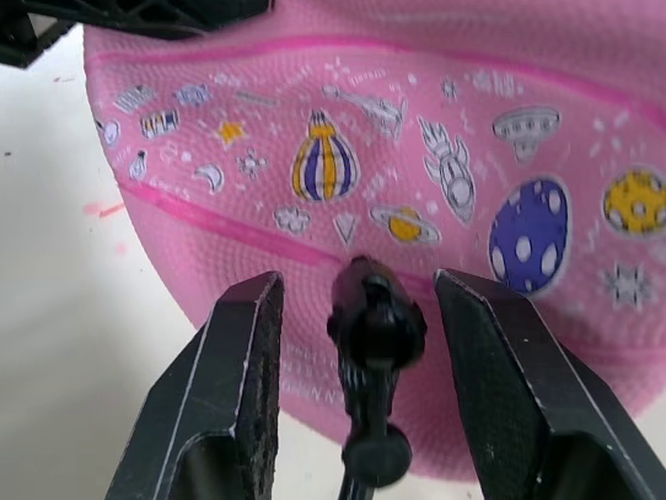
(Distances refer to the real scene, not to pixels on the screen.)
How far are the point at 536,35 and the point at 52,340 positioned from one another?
21.7cm

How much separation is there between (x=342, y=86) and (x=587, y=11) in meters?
0.064

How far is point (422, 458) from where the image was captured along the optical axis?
0.103 m

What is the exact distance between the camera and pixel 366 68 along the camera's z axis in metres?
0.123

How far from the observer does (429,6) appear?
0.093 meters

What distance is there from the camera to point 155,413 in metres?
0.060

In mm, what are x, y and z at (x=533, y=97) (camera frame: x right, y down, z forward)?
(39, -30, 95)

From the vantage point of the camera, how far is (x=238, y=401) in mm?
62

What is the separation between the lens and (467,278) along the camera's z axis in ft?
0.294

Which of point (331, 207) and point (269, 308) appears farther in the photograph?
point (331, 207)

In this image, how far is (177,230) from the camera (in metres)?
0.126

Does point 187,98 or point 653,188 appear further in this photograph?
point 187,98

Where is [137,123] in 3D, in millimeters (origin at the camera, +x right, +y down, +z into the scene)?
(-54, -35, 131)

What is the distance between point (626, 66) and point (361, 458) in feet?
0.261

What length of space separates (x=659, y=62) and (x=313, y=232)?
0.253ft

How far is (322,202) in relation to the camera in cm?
12.4

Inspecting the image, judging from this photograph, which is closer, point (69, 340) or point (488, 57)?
point (488, 57)

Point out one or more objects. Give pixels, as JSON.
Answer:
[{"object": "needle", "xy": [374, 321]}]
